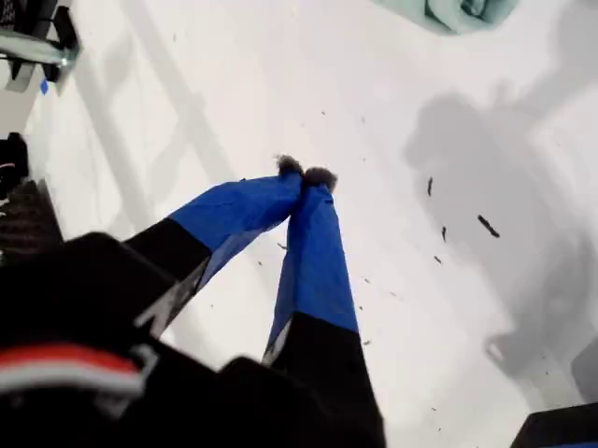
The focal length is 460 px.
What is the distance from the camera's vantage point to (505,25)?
0.255 meters

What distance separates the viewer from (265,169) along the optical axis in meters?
0.404

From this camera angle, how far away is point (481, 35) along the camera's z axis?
0.265 metres

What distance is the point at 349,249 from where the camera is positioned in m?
0.340

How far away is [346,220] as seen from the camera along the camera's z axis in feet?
1.119
